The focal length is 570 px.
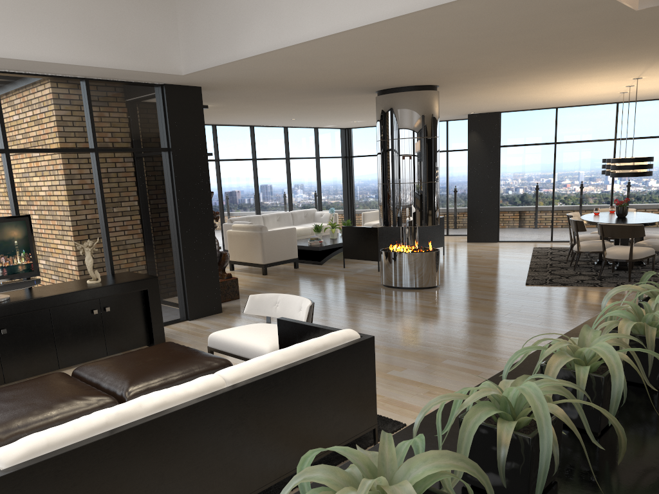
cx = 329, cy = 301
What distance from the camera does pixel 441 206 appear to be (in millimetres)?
13966

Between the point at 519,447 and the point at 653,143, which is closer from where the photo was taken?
the point at 519,447

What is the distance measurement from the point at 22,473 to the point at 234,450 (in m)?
0.92

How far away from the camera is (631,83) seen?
8.30 meters

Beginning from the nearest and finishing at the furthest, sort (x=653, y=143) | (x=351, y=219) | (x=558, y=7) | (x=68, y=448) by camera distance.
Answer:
1. (x=68, y=448)
2. (x=558, y=7)
3. (x=653, y=143)
4. (x=351, y=219)

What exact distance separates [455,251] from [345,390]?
28.9ft

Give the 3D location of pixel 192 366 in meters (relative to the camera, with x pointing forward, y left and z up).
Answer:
(3.83, 0.93, -0.44)

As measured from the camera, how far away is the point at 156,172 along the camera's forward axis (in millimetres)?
6485

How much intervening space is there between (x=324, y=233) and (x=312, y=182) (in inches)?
63.7

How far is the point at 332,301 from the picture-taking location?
299 inches

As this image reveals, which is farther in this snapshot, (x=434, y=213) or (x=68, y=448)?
(x=434, y=213)

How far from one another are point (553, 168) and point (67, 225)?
9.58 metres

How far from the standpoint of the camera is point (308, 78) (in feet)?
21.1

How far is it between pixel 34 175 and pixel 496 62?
15.9ft

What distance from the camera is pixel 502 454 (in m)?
1.02

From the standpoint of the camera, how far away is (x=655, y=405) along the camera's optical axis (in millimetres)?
1462

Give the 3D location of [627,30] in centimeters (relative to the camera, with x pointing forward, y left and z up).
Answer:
(481, -253, 230)

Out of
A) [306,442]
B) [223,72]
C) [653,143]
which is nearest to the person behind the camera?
[306,442]

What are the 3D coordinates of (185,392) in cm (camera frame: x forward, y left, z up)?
(249, 63, -40)

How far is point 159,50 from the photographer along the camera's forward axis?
5647 mm

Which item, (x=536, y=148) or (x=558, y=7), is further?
(x=536, y=148)

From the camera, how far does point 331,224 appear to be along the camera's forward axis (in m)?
11.5

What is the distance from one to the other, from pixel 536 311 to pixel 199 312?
403 centimetres
